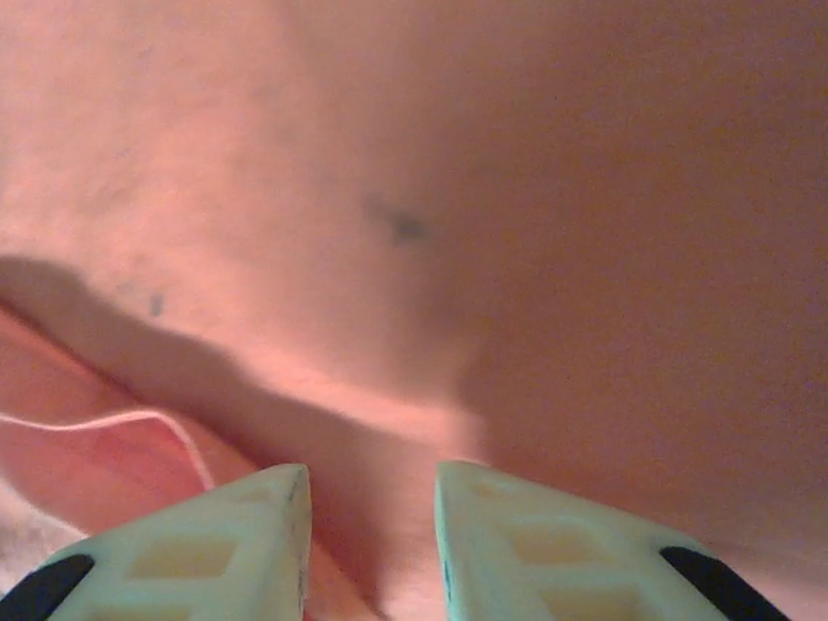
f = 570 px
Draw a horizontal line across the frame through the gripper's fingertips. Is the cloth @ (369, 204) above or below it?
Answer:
above
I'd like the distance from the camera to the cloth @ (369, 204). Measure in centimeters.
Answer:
9.4cm
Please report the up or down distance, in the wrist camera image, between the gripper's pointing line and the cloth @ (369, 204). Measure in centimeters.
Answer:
up: 4.2cm
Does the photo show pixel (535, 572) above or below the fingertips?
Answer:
below
